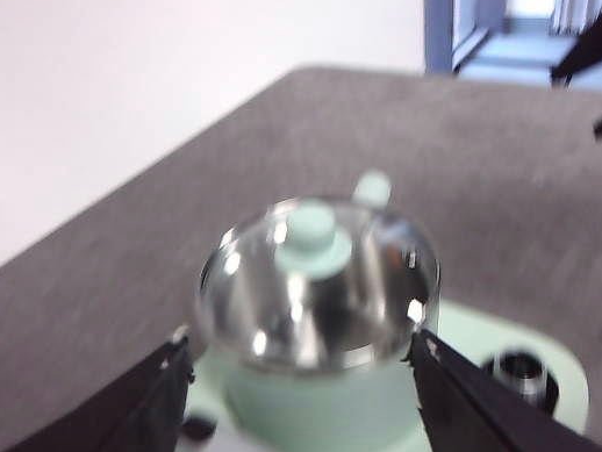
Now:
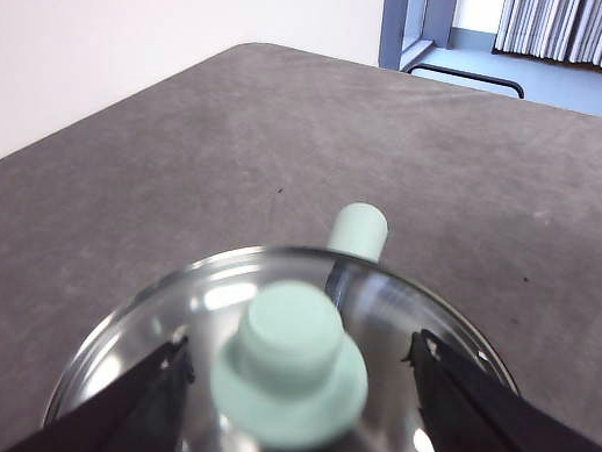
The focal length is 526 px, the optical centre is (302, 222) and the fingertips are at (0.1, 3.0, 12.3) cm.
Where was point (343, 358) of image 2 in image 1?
[338, 234]
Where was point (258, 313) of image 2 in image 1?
[295, 220]
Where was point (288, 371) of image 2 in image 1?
[310, 241]
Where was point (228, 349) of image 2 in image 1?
[283, 242]
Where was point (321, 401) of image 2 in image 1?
[329, 257]
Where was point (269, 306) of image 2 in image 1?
[300, 217]
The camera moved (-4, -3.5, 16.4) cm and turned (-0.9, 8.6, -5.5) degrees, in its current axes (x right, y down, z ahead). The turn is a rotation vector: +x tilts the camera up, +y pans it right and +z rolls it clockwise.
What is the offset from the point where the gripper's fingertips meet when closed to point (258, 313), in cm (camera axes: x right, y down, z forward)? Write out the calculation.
In image 1: (295, 220)
Lens distortion: small
With the camera's turn undone = (295, 220) rotated by (0.9, -8.6, 5.5) degrees = (216, 207)
Disparity in y = 207 - 313 = -106 px
Pixels from centre = 207 - 222 = -15 px
Depth = (focal length * move down - pixels from centre * move ahead) / disparity = (526 * (-3.5) - (-15) * 16.4) / (-106) = (-1841 - (-246)) / (-106) = -1595 / (-106) = 15.0 cm
Right of the camera = (x - centre x) * depth / focal length = (258 - 302) * 15.0 / 526 = -1.3 cm
Down from the camera = (y - centre y) * depth / focal length = (313 - 222) * 15.0 / 526 = 2.6 cm
Offset = (right, down, depth) - fingertips = (-1.3, 2.6, 15.0) - (0.1, 3.0, 12.3) = (-1.4, -0.4, 2.7) cm
Would closing now pinch that exact spot? no
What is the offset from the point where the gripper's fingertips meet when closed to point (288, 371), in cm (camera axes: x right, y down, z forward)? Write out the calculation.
In image 1: (310, 241)
Lens distortion: small
With the camera's turn undone = (310, 241) rotated by (0.9, -8.6, 5.5) degrees = (229, 230)
Disparity in y = 230 - 371 = -141 px
Pixels from centre = 230 - 222 = 8 px
Depth = (focal length * move down - pixels from centre * move ahead) / disparity = (526 * (-3.5) - 8 * 16.4) / (-141) = (-1841 - 131.2) / (-141) = -1972.2 / (-141) = 14.0 cm
Right of the camera = (x - centre x) * depth / focal length = (288 - 302) * 14.0 / 526 = -0.4 cm
Down from the camera = (y - centre y) * depth / focal length = (371 - 222) * 14.0 / 526 = 4.0 cm
Offset = (right, down, depth) - fingertips = (-0.4, 4.0, 14.0) - (0.1, 3.0, 12.3) = (-0.5, 1.0, 1.7) cm
Would closing now pinch that exact spot? maybe
